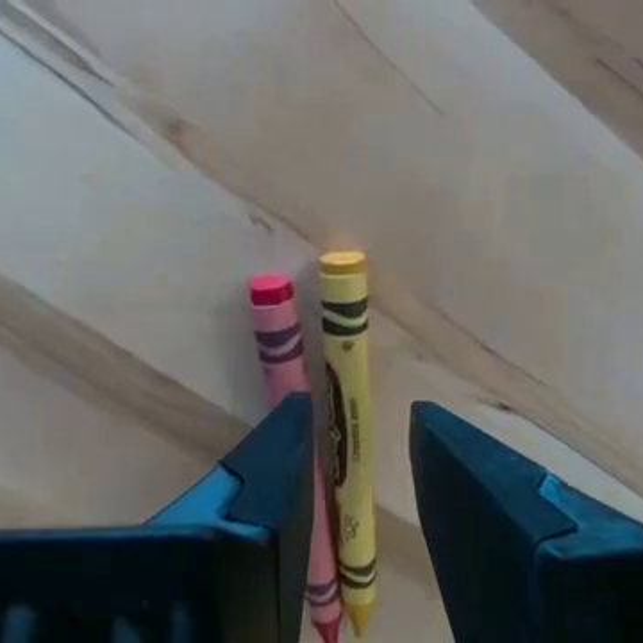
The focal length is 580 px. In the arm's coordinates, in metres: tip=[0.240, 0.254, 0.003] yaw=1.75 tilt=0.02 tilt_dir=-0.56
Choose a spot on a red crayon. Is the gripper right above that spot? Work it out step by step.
Red crayon: at (272, 288)
Where the gripper would land: (375, 410)
Error right in the picture ~ -0.019 m
Error up in the picture ~ 0.025 m
Picture right, in the arm's axes = (cos(yaw), sin(yaw)) = (cos(1.75), sin(1.75)) = (-0.178, 0.984)
Picture up, in the arm's axes = (-sin(yaw), cos(yaw)) = (-0.984, -0.178)
Move = error right * picture right + error up * picture up = -0.019 * (-0.178, 0.984) + 0.025 * (-0.984, -0.178) = (-0.021, -0.023) m
Target = tip + move = (0.240, 0.254) + (-0.021, -0.023) = (0.219, 0.231) m
Length of the move = sqrt((-0.021)**2 + (-0.023)**2) = 0.031 m
Lined up (within 0.02 m)? 0.031 >= 0.02, so no
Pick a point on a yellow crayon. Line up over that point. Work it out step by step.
Yellow crayon: at (340, 265)
Where the gripper would land: (375, 410)
Error right in the picture ~ -0.007 m
Error up in the picture ~ 0.029 m
Picture right, in the arm's axes = (cos(yaw), sin(yaw)) = (cos(1.75), sin(1.75)) = (-0.178, 0.984)
Picture up, in the arm's axes = (-sin(yaw), cos(yaw)) = (-0.984, -0.178)
Move = error right * picture right + error up * picture up = -0.007 * (-0.178, 0.984) + 0.029 * (-0.984, -0.178) = (-0.027, -0.012) m
Target = tip + move = (0.240, 0.254) + (-0.027, -0.012) = (0.213, 0.242) m
Length of the move = sqrt((-0.027)**2 + (-0.012)**2) = 0.030 m
Lined up to begin with (within 0.02 m)? 0.030 >= 0.02, so no
